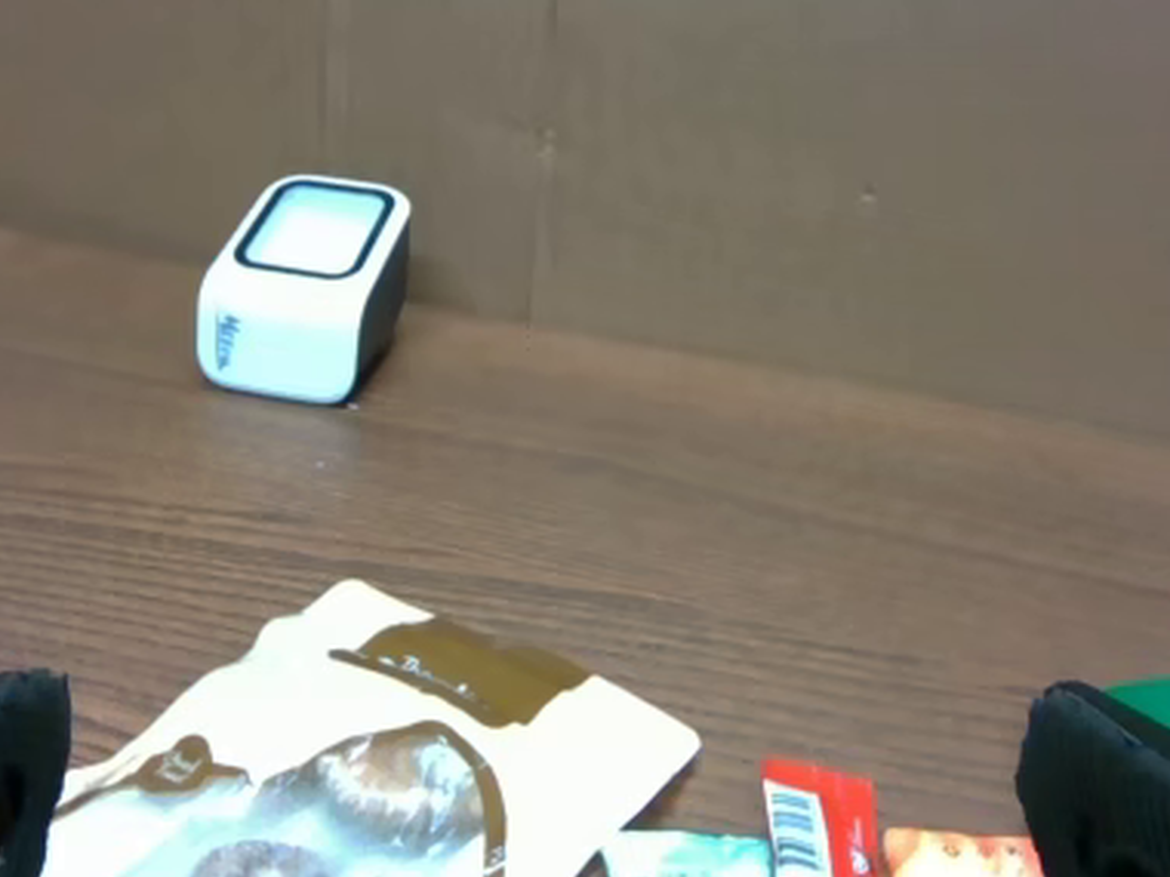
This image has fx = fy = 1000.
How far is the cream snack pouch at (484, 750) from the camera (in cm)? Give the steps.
Physical size ≈ 17.8 cm
Endpoints: (124, 750), (697, 750)
Size in the image = 697 − 124 = 573 px
Depth = focal length × physical size ÷ size in the image = 1000 × 17.8 ÷ 573 = 31.1 cm
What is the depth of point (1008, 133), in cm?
53.5
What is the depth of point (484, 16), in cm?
58.6
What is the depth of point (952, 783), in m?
0.33
